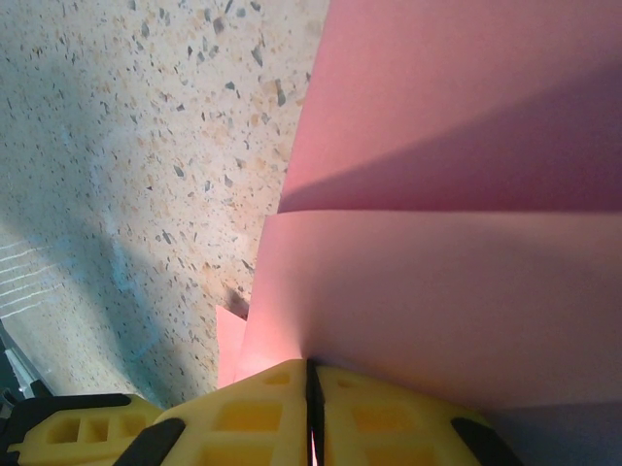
Q: At what distance from the camera does point (x=541, y=140) appear?
A: It's 5 centimetres away.
Q: Tell me whether point (x=36, y=101) is closer to the camera than point (x=62, y=389). (Y/N)
A: Y
Q: When you look at this photo, can you tell me which of the two, point (x=82, y=62) or point (x=357, y=148), is positioned farther away from the camera that took it?
A: Point (x=82, y=62) sits farther back.
